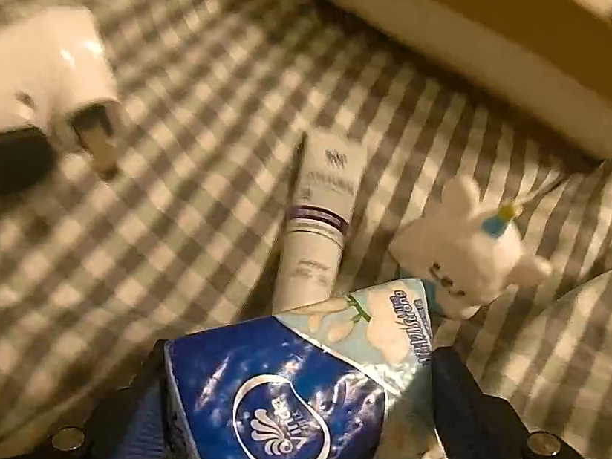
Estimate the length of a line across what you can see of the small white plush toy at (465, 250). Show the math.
Actual span: about 4.6 cm
Edge pixels: (439, 200), (492, 301)
Apparent span = sqrt((492 - 439)^2 + (301 - 200)^2) = 114 px
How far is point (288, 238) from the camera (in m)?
0.197
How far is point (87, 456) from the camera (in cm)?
6.8
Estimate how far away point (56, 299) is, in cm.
16.7
